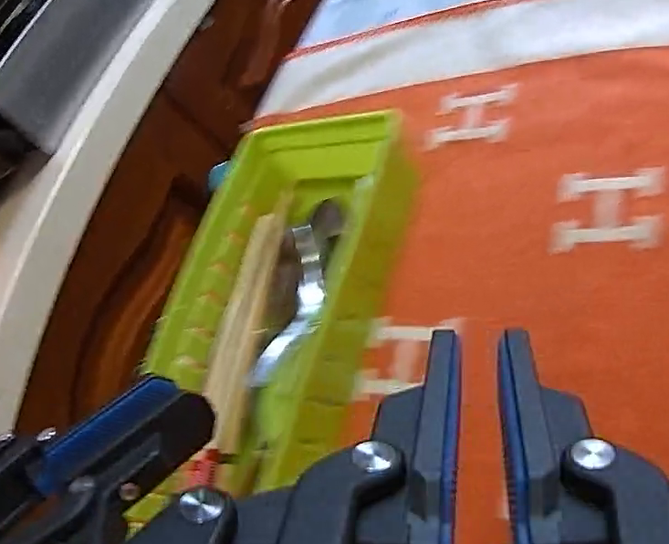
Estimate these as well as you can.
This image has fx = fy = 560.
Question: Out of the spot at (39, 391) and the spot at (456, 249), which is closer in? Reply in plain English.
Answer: It looks like the spot at (456, 249) is nearer.

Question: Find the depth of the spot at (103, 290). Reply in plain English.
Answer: Estimated at 41.4 centimetres.

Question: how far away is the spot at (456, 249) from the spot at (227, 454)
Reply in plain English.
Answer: They're about 15.2 centimetres apart.

